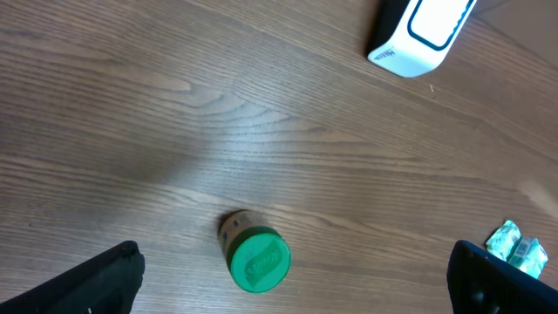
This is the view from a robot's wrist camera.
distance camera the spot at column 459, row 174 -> 49.8 centimeters
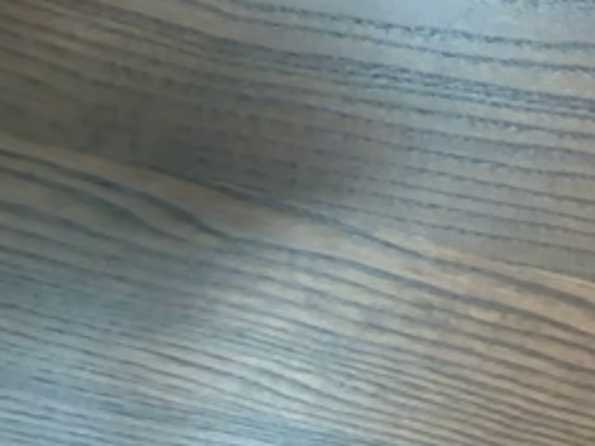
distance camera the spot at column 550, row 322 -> 24.8 centimeters
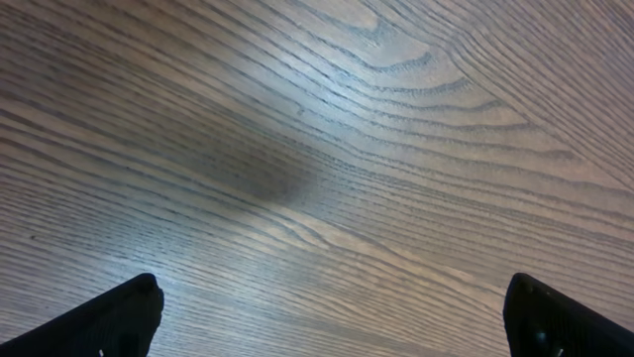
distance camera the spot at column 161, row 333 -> 20.8 centimeters
